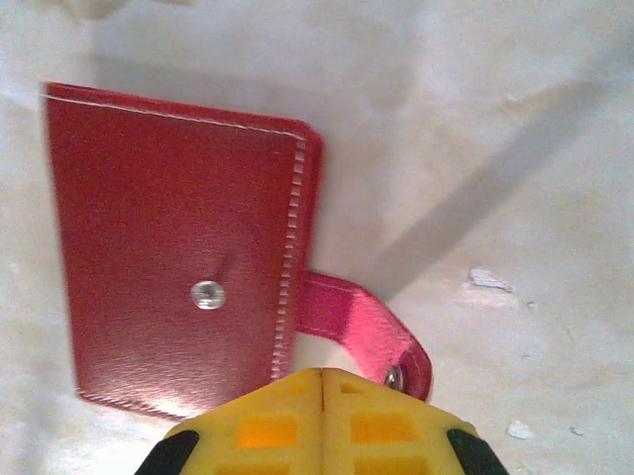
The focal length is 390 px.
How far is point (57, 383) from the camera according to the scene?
0.165 meters

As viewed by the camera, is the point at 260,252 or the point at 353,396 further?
the point at 260,252

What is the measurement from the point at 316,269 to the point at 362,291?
15 mm

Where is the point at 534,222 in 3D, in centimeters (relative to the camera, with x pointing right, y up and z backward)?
(5.5, 0.5, -9.8)

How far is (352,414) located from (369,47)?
0.265 feet

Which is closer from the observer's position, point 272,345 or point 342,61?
point 342,61

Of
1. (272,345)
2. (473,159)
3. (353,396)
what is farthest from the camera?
(272,345)

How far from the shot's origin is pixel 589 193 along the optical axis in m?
0.093

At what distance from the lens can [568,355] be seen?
109 mm

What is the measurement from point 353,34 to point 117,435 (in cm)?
18.3

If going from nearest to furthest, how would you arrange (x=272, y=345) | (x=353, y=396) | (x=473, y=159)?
(x=353, y=396) < (x=473, y=159) < (x=272, y=345)

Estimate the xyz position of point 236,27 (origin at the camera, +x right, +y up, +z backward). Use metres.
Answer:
(-0.020, 0.054, -0.097)

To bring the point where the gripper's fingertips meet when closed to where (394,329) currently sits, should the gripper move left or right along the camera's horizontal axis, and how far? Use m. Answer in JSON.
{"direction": "right", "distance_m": 0.021}

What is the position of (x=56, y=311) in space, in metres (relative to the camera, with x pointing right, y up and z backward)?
(-0.101, -0.027, -0.149)

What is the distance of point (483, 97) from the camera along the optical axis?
0.298 ft

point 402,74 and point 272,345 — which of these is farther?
point 272,345

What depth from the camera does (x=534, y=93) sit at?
8.8cm

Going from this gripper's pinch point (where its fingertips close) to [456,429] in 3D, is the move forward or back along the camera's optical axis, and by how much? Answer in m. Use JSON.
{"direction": "back", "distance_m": 0.030}

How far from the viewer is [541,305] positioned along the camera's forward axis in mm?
106

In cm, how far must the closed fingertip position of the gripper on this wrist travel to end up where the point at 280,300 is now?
2.8

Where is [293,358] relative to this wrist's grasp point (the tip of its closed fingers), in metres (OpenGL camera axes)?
(-0.009, -0.004, -0.038)

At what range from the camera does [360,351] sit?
11.7 centimetres

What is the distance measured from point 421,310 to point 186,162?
7.7 cm

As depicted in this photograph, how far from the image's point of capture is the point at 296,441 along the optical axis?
61 millimetres

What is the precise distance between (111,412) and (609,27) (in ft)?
0.679

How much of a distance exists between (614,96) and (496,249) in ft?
0.140

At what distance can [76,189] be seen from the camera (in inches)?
4.29
